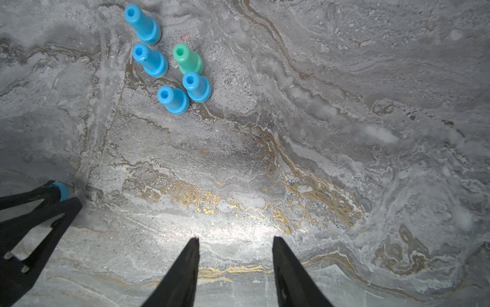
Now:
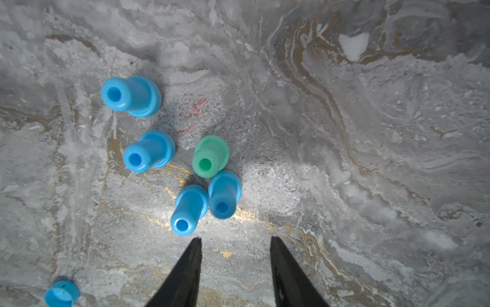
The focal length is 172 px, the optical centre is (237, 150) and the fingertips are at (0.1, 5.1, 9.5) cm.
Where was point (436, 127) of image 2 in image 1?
[353, 38]
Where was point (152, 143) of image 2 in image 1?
[152, 58]
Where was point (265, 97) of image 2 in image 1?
[226, 28]
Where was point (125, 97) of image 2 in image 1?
[136, 14]
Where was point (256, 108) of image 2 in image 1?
[221, 36]
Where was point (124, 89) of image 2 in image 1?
[137, 9]
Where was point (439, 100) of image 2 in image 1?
[351, 19]
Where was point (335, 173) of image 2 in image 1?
[281, 79]
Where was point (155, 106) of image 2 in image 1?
[156, 34]
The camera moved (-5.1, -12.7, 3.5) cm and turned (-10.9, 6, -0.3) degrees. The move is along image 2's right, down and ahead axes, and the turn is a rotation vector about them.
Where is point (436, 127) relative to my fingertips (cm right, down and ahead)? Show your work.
Same point in image 1: (353, 38)
Lens distortion: small, but non-square pixels can throw off triangulation
Estimated depth ≈ 13.6 cm
Right of the camera = (x - centre x) * depth / focal length = (436 - 237) * 13.6 / 172 = 15.7 cm
Down from the camera = (y - centre y) * depth / focal length = (127 - 150) * 13.6 / 172 = -1.8 cm
Offset = (right, down, depth) - fingertips = (15.7, -1.8, 13.6) - (0.1, 5.1, 9.5) = (15.6, -6.9, 4.1) cm
Between the fingers? no
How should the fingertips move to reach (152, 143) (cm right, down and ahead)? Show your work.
Same point in image 1: (152, 58)
Lens distortion: small, but non-square pixels can throw off triangulation
Estimated depth ≈ 11.4 cm
Right of the camera = (x - centre x) * depth / focal length = (152 - 237) * 11.4 / 172 = -5.6 cm
Down from the camera = (y - centre y) * depth / focal length = (143 - 150) * 11.4 / 172 = -0.5 cm
Offset = (right, down, depth) - fingertips = (-5.6, -0.5, 11.4) - (0.1, 5.1, 9.5) = (-5.7, -5.6, 1.9) cm
Between the fingers? no
